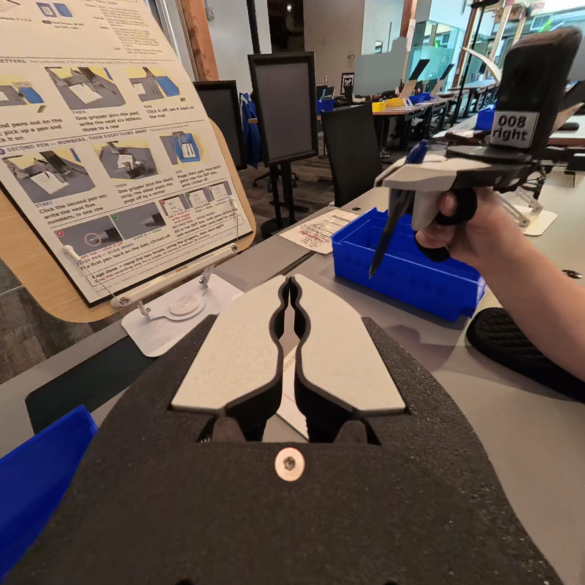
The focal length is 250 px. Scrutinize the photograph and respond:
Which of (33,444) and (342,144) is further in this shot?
(342,144)

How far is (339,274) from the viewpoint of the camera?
590 millimetres

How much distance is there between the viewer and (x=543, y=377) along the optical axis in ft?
1.159

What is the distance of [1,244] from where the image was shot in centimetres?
28.0

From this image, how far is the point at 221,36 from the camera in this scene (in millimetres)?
3977

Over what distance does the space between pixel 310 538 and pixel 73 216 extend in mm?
418

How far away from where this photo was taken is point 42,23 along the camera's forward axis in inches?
11.87

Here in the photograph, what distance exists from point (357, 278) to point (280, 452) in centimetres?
53.0

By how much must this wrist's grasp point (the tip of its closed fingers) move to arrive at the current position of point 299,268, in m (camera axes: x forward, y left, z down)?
(0.486, -0.018, -0.053)

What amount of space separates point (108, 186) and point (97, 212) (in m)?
0.040

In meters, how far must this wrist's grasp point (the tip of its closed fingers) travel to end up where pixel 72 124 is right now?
0.378

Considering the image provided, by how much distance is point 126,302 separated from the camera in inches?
13.74

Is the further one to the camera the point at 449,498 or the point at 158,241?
the point at 158,241

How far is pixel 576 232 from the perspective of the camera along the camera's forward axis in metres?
0.733

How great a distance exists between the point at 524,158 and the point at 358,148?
128.3cm

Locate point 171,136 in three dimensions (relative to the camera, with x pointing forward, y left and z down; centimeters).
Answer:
(37.7, 18.7, -23.9)

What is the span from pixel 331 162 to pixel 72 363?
1.244 metres

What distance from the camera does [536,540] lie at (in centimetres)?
23.9

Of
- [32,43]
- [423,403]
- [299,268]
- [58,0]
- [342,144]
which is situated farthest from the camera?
[342,144]

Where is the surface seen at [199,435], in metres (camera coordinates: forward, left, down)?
(0.058, 0.022, 0.034)

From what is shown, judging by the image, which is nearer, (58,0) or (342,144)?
(58,0)

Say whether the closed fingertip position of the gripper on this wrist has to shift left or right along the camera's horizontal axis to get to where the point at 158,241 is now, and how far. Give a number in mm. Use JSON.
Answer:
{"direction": "left", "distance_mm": 206}

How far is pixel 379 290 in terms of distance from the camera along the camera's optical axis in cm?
53.3

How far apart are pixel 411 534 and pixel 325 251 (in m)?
0.668

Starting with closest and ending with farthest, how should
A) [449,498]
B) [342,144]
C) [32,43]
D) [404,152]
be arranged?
[449,498], [32,43], [342,144], [404,152]

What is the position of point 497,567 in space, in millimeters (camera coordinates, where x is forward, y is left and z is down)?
(38, -32, 43)

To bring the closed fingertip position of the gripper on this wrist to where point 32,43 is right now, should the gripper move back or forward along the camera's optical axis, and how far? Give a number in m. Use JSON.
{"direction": "forward", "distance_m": 0.149}
